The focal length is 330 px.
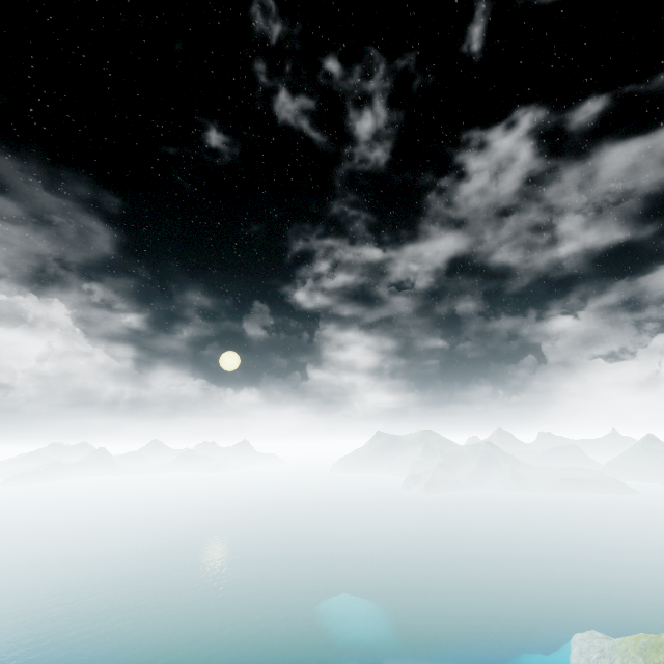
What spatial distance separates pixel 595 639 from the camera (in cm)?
6400

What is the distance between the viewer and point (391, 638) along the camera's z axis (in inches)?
3054

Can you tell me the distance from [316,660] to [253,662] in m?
15.3

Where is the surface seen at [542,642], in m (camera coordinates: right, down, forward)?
(48.49, 71.72, 76.62)

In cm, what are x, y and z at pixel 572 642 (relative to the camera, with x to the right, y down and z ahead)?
(4906, 6347, 6781)

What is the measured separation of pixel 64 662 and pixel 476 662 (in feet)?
306

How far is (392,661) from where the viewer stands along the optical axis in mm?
71688

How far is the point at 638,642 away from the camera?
54.9 metres

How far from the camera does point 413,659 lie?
71875 mm

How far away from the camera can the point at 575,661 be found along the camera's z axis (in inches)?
2437

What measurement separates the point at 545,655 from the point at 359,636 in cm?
3851

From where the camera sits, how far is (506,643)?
3041 inches

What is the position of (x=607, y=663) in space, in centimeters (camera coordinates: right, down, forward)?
(4742, 5707, 5716)

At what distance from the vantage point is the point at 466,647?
77188mm

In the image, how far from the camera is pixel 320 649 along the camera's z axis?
77562 millimetres
